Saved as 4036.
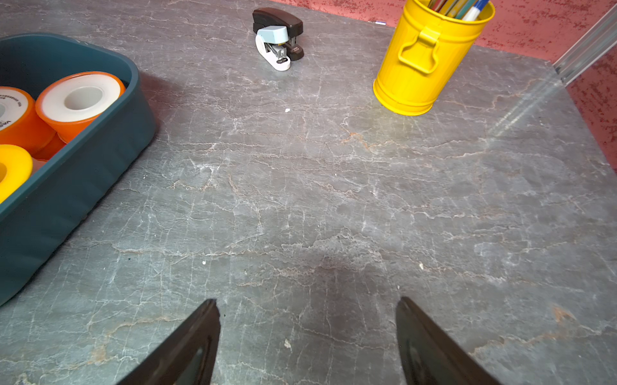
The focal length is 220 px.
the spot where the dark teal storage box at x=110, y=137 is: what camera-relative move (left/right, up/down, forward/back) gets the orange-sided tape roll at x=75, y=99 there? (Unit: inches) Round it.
Right: 2 inches, then down: 1 inch, then back: 1 inch.
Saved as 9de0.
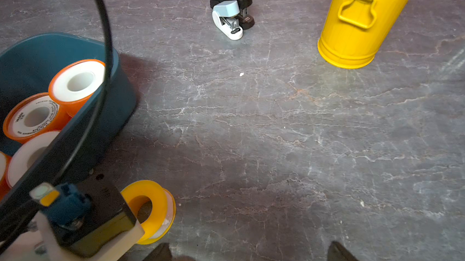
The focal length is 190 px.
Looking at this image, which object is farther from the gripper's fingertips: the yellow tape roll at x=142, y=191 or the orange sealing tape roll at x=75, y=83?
The orange sealing tape roll.
